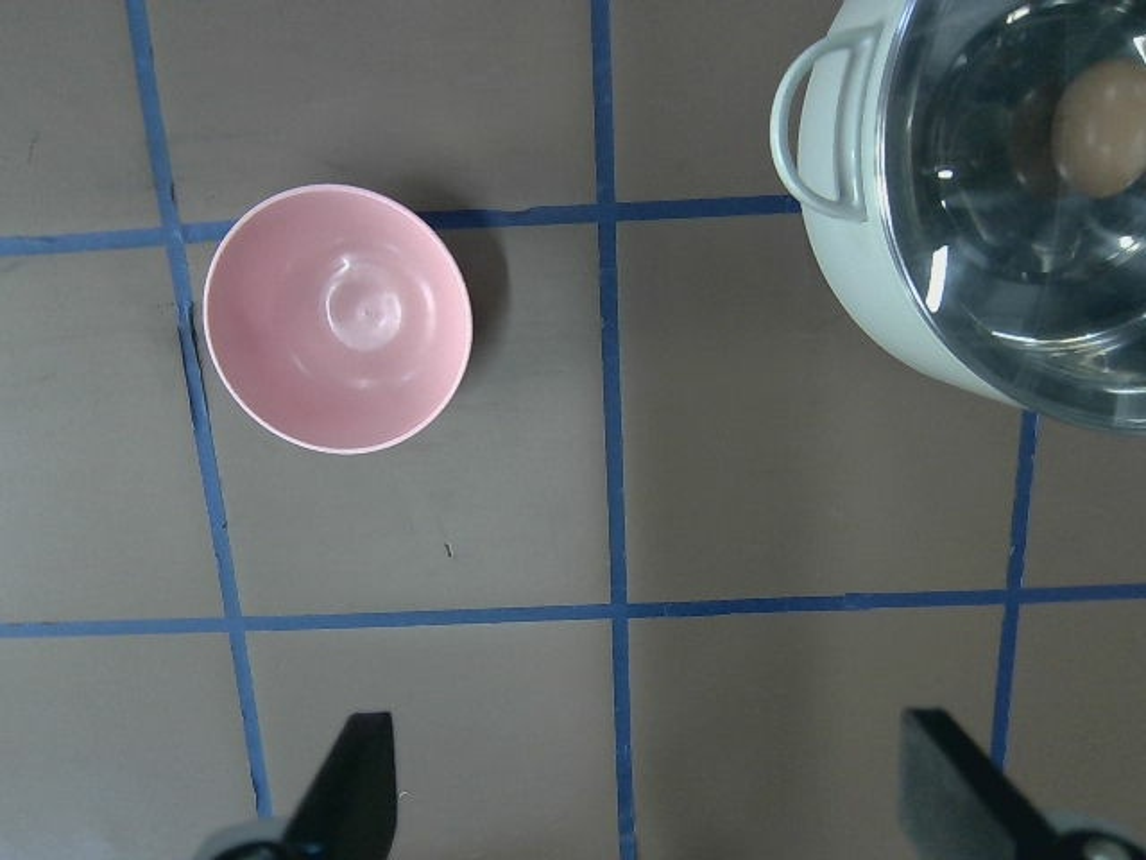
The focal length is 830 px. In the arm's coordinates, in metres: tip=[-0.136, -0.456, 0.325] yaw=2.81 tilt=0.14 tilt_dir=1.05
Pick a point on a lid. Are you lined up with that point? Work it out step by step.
Lid: pixel (1012, 117)
Where the gripper would land: (614, 398)
Gap right in the picture ≈ 0.185 m
Gap up in the picture ≈ 0.143 m
Picture right, in the arm's axes = (cos(yaw), sin(yaw)) = (cos(2.81), sin(2.81)) = (-0.946, 0.326)
Picture up, in the arm's axes = (-sin(yaw), cos(yaw)) = (-0.326, -0.946)
Move = gap right · picture right + gap up · picture up = 0.185 · (-0.946, 0.326) + 0.143 · (-0.326, -0.946) = (-0.222, -0.075) m
New position = tip + move = (-0.136, -0.456) + (-0.222, -0.075) = (-0.358, -0.531) m
Distance to move = √((-0.222)² + (-0.075)²) = 0.234 m
Lined up (within 0.02 m)? 0.234 ≥ 0.02, so no
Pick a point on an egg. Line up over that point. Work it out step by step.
Egg: pixel (1100, 115)
Where the gripper would land: (614, 398)
Gap right in the picture ≈ 0.214 m
Gap up in the picture ≈ 0.141 m
Picture right, in the arm's axes = (cos(yaw), sin(yaw)) = (cos(2.81), sin(2.81)) = (-0.946, 0.326)
Picture up, in the arm's axes = (-sin(yaw), cos(yaw)) = (-0.326, -0.946)
Move = gap right · picture right + gap up · picture up = 0.214 · (-0.946, 0.326) + 0.141 · (-0.326, -0.946) = (-0.248, -0.064) m
New position = tip + move = (-0.136, -0.456) + (-0.248, -0.064) = (-0.384, -0.520) m
Distance to move = √((-0.248)² + (-0.064)²) = 0.256 m
Lined up before moving (within 0.02 m)? 0.256 ≥ 0.02, so no
